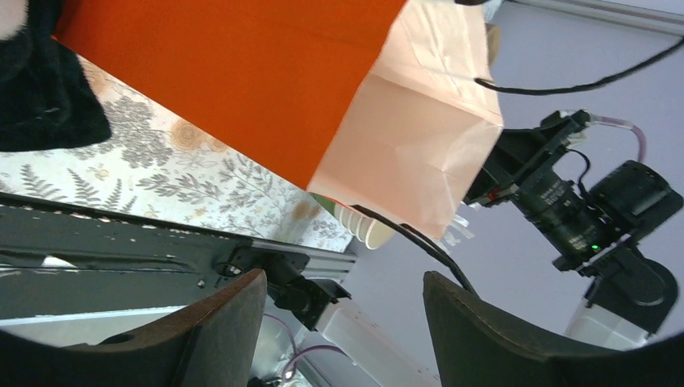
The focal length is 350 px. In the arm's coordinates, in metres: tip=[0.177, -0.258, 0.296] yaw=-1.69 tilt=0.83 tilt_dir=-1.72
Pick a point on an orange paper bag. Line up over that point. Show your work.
Orange paper bag: pixel (252, 64)
Spot straight below the gripper: (73, 27)
Gap right in the picture: about 0.016 m
Gap up in the picture: about 0.049 m (as if seen from straight overhead; perspective puts the point's pixel below the landing spot)
Picture right, in the arm's axes = (cos(yaw), sin(yaw)) = (cos(-1.69), sin(-1.69)) = (-0.119, -0.993)
Picture up, in the arm's axes = (-sin(yaw), cos(yaw)) = (0.993, -0.119)
Move = gap right * picture right + gap up * picture up = 0.016 * (-0.119, -0.993) + 0.049 * (0.993, -0.119) = (0.047, -0.022) m
New position = tip + move = (0.177, -0.258) + (0.047, -0.022) = (0.224, -0.280) m
Length of the move = sqrt(0.047^2 + (-0.022)^2) = 0.052 m
Lined up before moving (within 0.02 m)? 0.052 >= 0.02, so no
